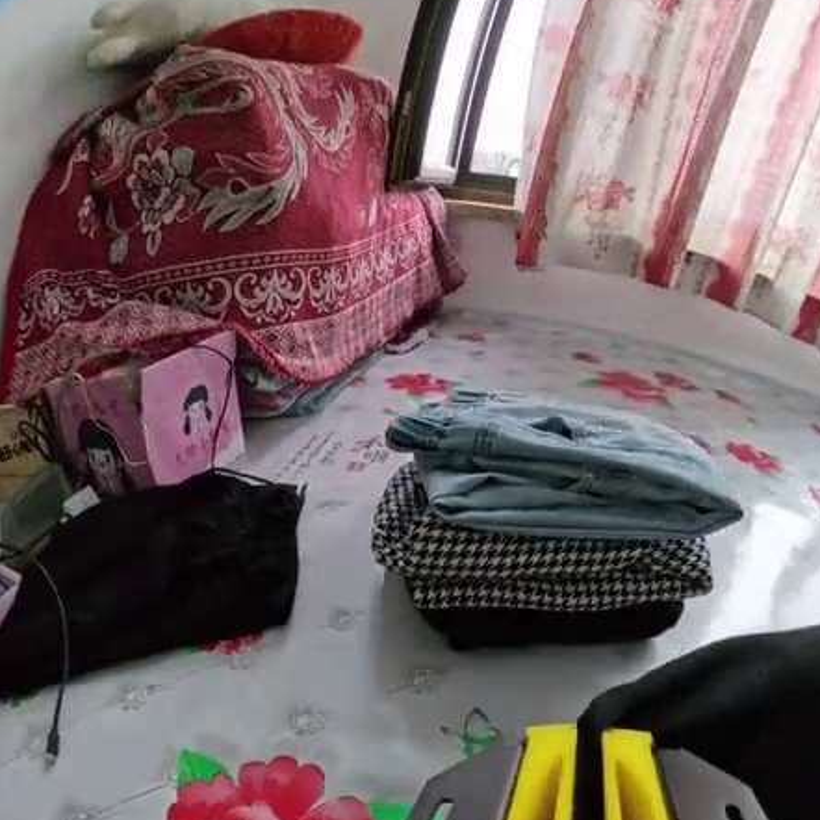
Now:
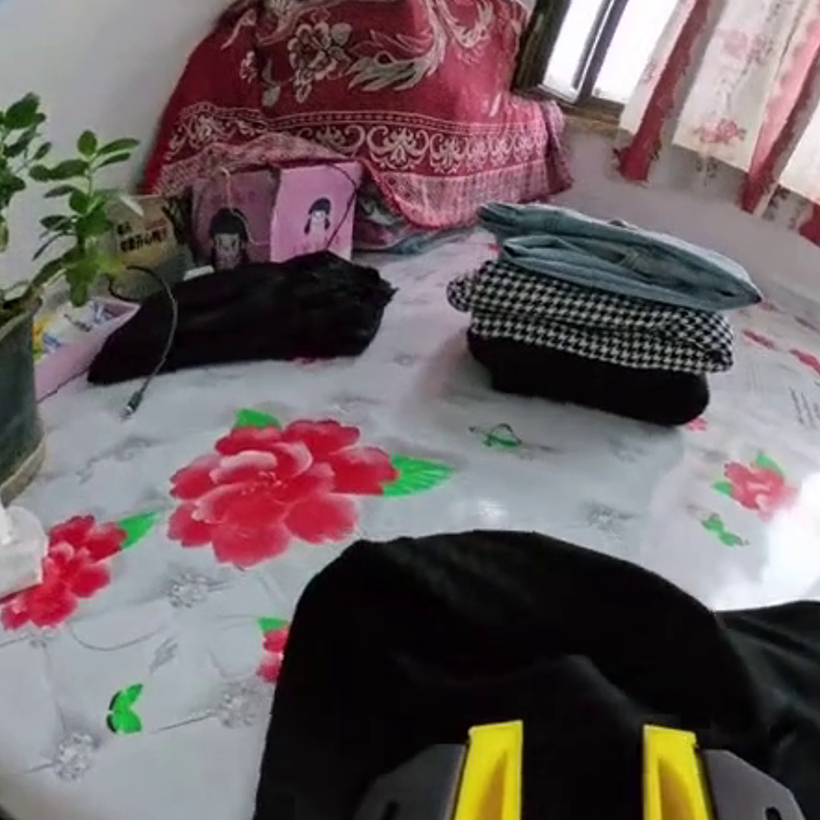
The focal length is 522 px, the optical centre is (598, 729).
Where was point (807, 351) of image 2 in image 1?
[741, 440]
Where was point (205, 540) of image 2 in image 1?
out of view
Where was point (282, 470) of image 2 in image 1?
out of view
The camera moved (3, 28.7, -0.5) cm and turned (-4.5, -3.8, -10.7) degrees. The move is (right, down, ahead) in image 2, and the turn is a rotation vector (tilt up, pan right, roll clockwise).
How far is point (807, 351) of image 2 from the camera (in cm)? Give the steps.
In image 1: (741, 440)
Lens distortion: too large to triangulate
Estimated depth ≈ 125.8 cm
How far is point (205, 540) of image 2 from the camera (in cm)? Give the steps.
In image 1: out of view, so can't triangulate
Estimated depth ≈ 37.6 cm
